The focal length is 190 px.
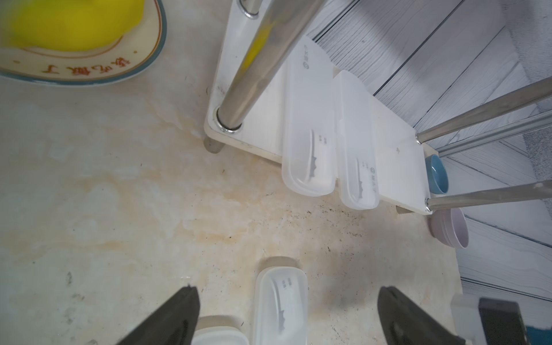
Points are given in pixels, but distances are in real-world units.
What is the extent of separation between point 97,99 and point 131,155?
6.0cm

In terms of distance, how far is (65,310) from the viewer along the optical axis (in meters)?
0.16

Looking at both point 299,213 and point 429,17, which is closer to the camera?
point 299,213

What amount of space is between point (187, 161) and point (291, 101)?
14.4cm

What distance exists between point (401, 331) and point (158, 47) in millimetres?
305

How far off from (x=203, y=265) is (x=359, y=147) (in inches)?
10.40

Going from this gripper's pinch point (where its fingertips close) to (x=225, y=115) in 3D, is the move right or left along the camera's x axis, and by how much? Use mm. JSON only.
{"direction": "left", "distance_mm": 55}

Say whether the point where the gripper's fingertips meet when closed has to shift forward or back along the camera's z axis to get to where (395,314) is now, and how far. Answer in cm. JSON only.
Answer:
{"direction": "back", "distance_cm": 2.0}

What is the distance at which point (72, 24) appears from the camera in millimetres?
151

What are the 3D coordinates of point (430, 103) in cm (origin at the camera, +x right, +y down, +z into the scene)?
(42.7, -21.7, 56.0)

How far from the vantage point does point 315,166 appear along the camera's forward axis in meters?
0.24

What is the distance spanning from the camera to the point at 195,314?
0.09m

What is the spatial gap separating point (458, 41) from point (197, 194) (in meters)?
0.58

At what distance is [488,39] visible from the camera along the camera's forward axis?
40.1cm

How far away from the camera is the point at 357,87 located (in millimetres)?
337

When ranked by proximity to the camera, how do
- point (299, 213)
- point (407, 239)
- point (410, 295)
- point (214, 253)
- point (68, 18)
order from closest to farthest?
point (68, 18) < point (214, 253) < point (299, 213) < point (410, 295) < point (407, 239)

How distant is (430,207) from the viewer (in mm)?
425

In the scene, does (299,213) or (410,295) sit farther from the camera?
(410,295)

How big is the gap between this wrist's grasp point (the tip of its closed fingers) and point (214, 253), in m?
0.16

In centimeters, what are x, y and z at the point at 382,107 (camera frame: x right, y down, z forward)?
(21.0, -14.9, 40.5)

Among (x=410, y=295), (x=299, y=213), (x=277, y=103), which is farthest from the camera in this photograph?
(x=410, y=295)

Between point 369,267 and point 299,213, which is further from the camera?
point 369,267

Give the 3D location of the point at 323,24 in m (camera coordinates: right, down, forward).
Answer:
(0.079, -0.293, 0.381)

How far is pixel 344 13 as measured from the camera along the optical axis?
36.4 centimetres

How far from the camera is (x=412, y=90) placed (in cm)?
52.2

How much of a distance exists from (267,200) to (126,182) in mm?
163

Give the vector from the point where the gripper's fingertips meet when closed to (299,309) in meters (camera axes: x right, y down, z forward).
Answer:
(0.023, 0.113, 0.172)
